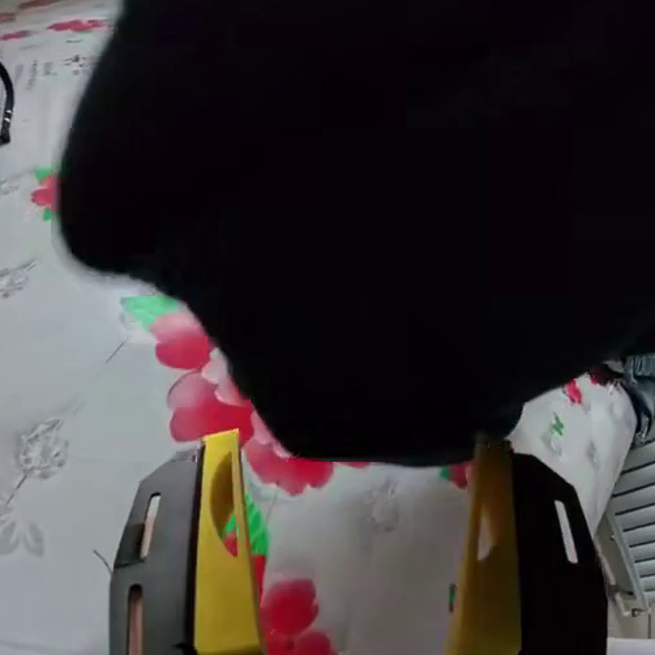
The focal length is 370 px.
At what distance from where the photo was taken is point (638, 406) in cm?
65.0

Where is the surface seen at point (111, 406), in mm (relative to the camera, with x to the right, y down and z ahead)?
(-141, 43, 215)

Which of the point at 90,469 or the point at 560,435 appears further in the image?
the point at 560,435

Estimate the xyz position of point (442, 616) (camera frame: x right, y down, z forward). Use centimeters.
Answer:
(8.5, 21.3, 20.8)

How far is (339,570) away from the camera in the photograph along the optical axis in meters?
0.21

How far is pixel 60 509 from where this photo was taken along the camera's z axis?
0.17m

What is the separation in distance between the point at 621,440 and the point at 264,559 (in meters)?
0.68

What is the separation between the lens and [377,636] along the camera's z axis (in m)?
0.18

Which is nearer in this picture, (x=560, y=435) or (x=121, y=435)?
(x=121, y=435)

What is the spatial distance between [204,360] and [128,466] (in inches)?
3.67

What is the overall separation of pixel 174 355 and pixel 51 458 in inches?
4.29

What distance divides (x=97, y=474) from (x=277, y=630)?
0.475ft

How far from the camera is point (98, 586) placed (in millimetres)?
148

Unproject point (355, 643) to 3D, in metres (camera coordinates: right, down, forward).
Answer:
(0.013, 0.200, 0.176)

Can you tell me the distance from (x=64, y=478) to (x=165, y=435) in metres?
0.07

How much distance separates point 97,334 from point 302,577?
21.8cm

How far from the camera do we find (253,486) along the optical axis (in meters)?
0.22

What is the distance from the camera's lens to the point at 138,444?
20.8 cm

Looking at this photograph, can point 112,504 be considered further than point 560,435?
No

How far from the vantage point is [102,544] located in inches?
6.42

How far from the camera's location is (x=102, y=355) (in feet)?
0.77
